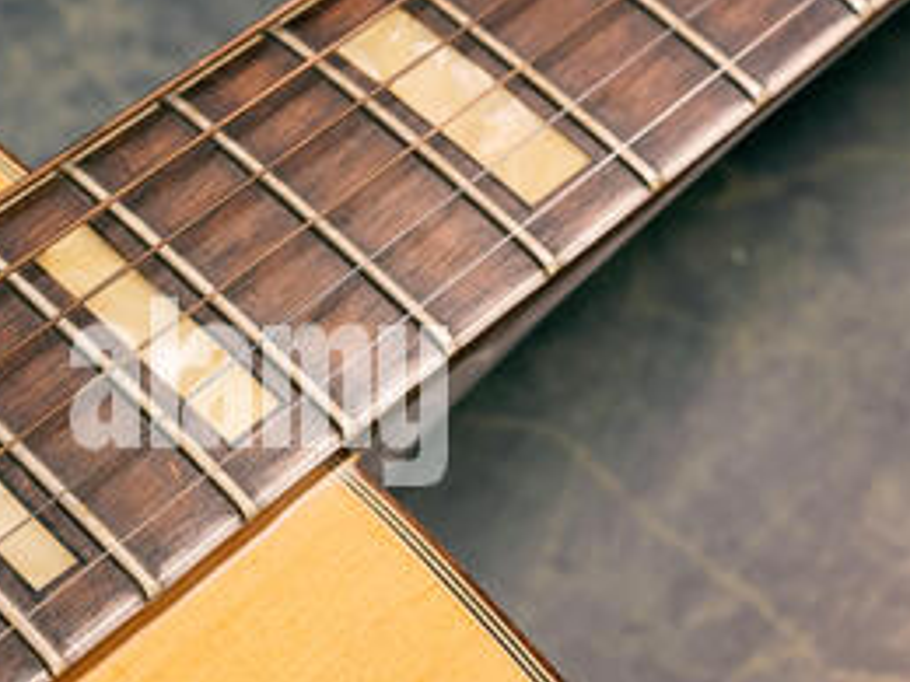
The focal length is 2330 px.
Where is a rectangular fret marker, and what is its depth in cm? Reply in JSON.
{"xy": [467, 106], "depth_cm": 33.7}
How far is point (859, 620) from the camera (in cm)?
39.7
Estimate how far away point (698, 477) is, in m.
0.41
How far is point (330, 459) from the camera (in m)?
0.32
